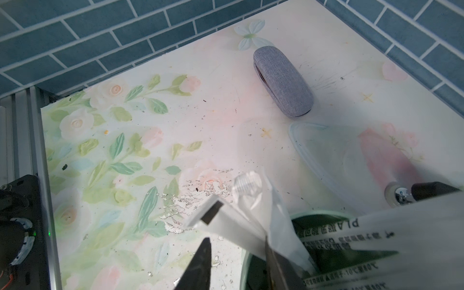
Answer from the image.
- What direction, left or right, puts the gripper in line with the grey fabric case at pixel (284, 83)?
- The grey fabric case at pixel (284, 83)? right.
- Looking through the gripper camera, what's the vertical distance between the gripper's aim line and the grey fabric case at pixel (284, 83)? A rough figure will do.
- 6 centimetres up relative to the gripper axis.
- How far ahead, along the approach direction, is the grey fabric case at pixel (284, 83) from the gripper fingers? A rough figure will do.
- About 26 centimetres along the axis.
